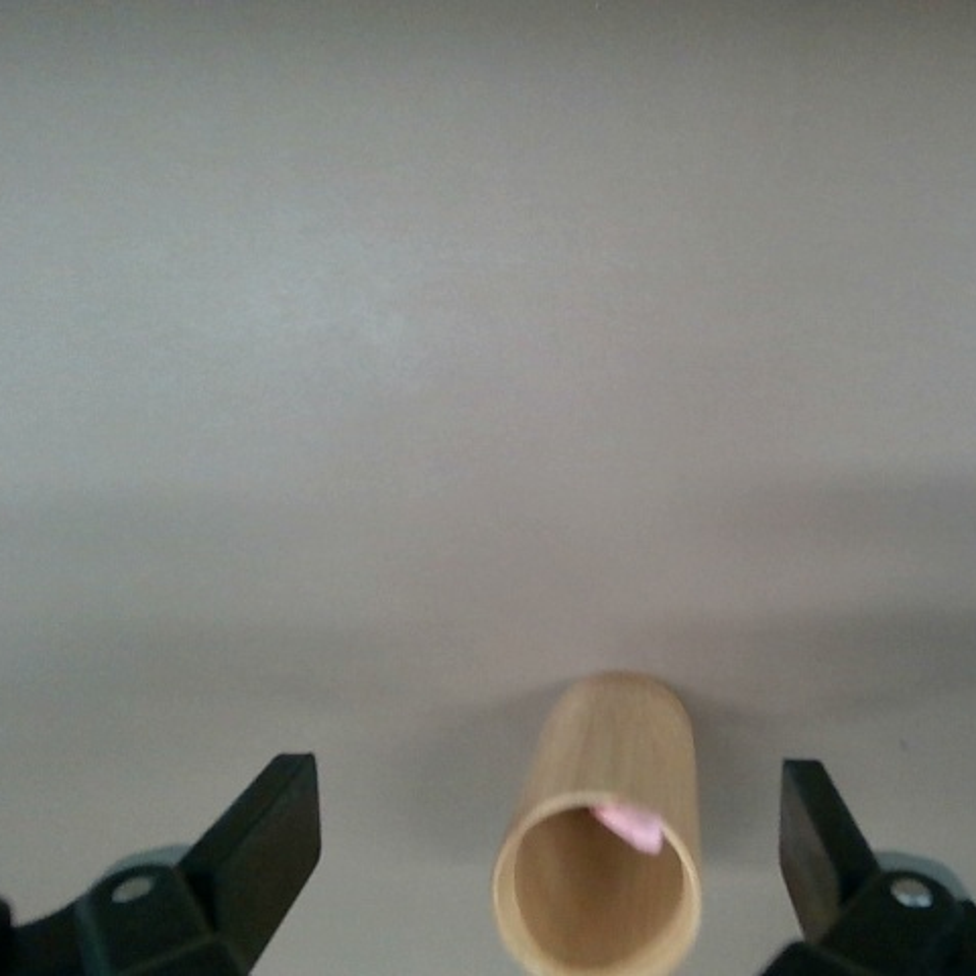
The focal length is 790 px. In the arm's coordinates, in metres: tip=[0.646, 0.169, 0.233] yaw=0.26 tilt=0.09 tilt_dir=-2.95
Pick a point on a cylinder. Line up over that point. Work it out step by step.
Cylinder: at (596, 905)
Going straight down, the gripper lands at: (625, 558)
Offset right in the image ≈ -0.009 m
Offset up in the image ≈ -0.138 m
Image right, in the arm's axes = (cos(yaw), sin(yaw)) = (cos(0.26), sin(0.26)) = (0.966, 0.257)
Image up, in the arm's axes = (-sin(yaw), cos(yaw)) = (-0.257, 0.966)
Move = offset right · image right + offset up · image up = -0.009 · (0.966, 0.257) + (-0.138) · (-0.257, 0.966) = (0.027, -0.136) m
Target = tip + move = (0.646, 0.169) + (0.027, -0.136) = (0.673, 0.033) m
Distance to move = √(0.027² + (-0.136)²) = 0.139 m
Lined up to begin with (within 0.02 m)? 0.139 ≥ 0.02, so no
